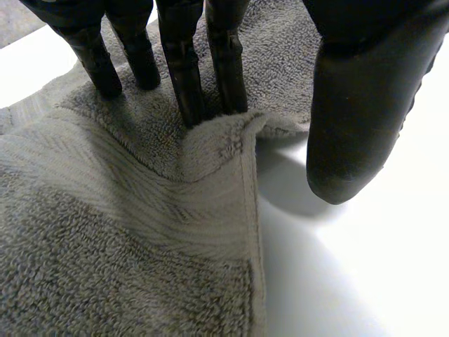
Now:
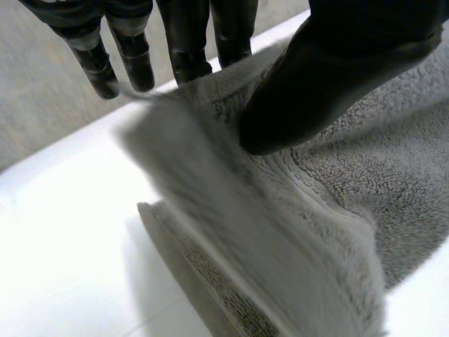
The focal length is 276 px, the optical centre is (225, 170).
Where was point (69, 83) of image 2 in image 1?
out of view
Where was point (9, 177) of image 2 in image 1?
out of view
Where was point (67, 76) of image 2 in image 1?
out of view
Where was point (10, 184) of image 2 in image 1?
out of view
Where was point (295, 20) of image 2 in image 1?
out of view
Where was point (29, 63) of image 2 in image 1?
out of view
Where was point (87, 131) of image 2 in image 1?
out of view
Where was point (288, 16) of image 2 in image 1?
out of view
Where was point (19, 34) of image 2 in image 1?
out of view
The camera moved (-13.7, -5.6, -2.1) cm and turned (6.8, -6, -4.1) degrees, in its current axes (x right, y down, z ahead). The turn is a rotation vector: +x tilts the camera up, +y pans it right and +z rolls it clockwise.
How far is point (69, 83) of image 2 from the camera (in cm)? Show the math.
Match in image 1: out of view, so can't triangulate
Depth by eye ≈ 59.0 cm
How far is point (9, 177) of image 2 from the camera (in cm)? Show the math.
Match in image 1: out of view, so can't triangulate
Depth by eye ≈ 55.8 cm
